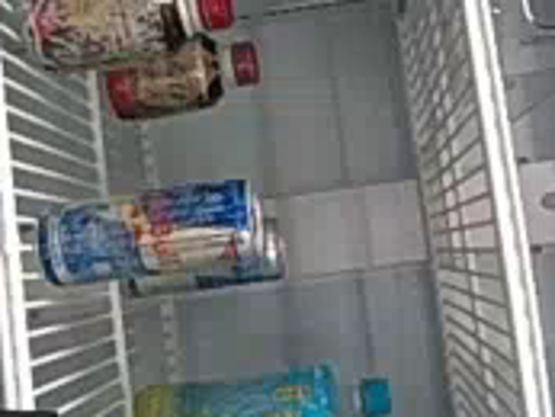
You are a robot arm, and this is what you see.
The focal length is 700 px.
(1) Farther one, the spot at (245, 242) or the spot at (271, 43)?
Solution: the spot at (271, 43)
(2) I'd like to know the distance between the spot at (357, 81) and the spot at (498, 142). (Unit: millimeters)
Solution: 382mm
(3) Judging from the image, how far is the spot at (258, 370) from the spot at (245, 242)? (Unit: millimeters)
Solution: 346mm
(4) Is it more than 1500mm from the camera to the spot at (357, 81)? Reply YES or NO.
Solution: NO
